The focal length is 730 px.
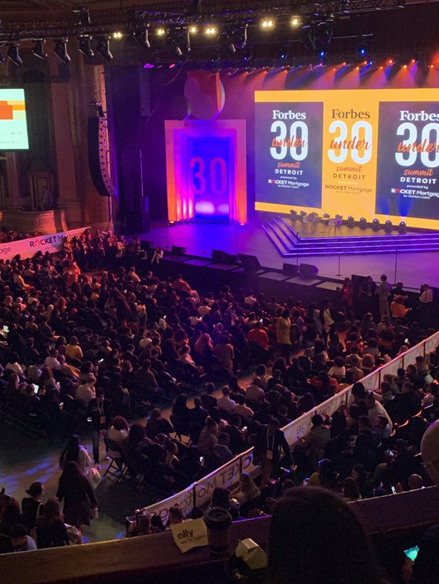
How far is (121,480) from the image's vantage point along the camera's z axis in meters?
8.51

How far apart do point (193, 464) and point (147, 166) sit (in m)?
16.4

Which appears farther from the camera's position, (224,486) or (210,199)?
(210,199)

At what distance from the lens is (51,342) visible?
11256 mm

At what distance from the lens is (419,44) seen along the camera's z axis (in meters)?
13.3

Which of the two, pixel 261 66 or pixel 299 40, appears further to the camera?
pixel 261 66

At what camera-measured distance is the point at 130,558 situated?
7.57 ft

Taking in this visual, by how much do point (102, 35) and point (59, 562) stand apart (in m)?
13.8

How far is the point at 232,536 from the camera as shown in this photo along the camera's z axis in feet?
7.74

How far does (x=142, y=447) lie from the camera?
770 centimetres

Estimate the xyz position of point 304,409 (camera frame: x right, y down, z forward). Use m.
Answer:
(1.02, 1.40, 8.73)

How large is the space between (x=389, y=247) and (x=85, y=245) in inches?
304

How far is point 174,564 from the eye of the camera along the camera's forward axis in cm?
225

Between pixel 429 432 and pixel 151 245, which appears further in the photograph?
pixel 151 245

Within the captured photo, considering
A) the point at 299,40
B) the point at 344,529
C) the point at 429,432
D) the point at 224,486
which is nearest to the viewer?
the point at 344,529

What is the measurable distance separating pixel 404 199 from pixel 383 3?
283 inches

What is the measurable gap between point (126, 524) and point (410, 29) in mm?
10488

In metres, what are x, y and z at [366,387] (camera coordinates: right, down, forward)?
(1.96, 1.27, 9.74)

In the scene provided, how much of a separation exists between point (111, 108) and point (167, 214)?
3.78 metres

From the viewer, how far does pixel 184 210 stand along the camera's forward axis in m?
22.9

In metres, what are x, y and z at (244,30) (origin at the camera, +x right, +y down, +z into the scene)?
(0.47, -4.93, 13.49)

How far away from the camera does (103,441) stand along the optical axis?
31.4ft

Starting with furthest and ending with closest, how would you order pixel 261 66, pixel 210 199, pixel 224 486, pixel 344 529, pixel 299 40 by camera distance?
pixel 210 199 > pixel 261 66 > pixel 299 40 > pixel 224 486 > pixel 344 529
